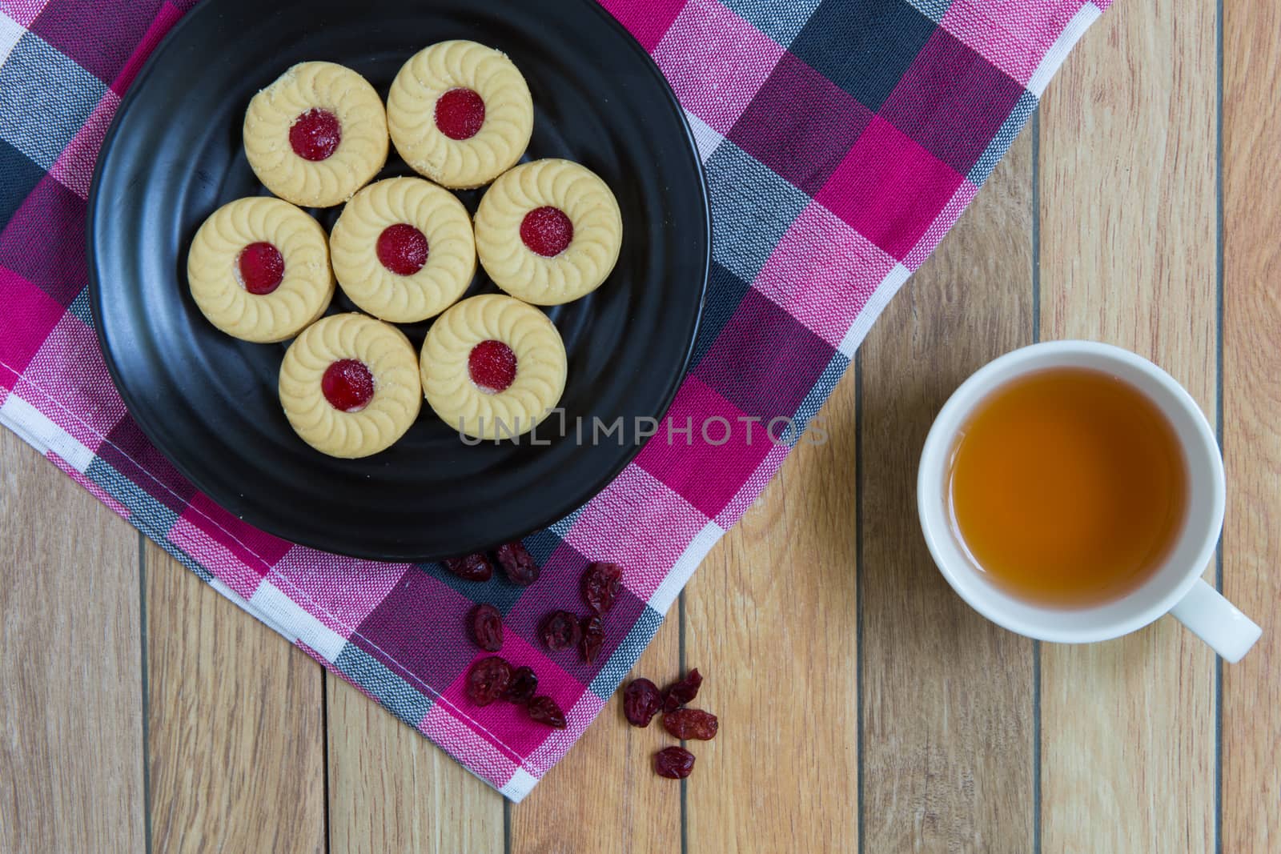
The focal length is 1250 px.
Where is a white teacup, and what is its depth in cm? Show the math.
Pixel: (1162, 582)
Edge pixels: (949, 399), (1254, 640)
Size in the image = √((1254 - 949)² + (640 - 399)²) = 389 px
Physical size ≈ 11.4 cm
Depth = focal length · physical size / size in the image = 1250 · 11.4 / 389 = 36.6 cm
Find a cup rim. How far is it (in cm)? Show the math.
Pixel: (945, 442)
Edge pixels: (932, 427), (1208, 563)
Size in the image = √((1208 - 932)² + (563 - 427)²) = 308 px
Physical size ≈ 9.0 cm
Depth = focal length · physical size / size in the image = 1250 · 9.0 / 308 = 36.5 cm
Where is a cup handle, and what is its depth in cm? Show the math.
Pixel: (1217, 621)
Edge pixels: (1185, 595), (1249, 648)
Size in the image = √((1249 - 1185)² + (648 - 595)²) = 83 px
Physical size ≈ 2.4 cm
Depth = focal length · physical size / size in the image = 1250 · 2.4 / 83 = 36.1 cm
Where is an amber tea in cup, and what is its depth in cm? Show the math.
Pixel: (1066, 488)
Edge pixels: (971, 414), (1163, 559)
Size in the image = √((1163 - 971)² + (559 - 414)²) = 241 px
Physical size ≈ 7.4 cm
Depth = focal length · physical size / size in the image = 1250 · 7.4 / 241 = 38.4 cm
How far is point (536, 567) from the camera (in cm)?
39.9
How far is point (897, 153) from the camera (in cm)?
39.5
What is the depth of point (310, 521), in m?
0.378
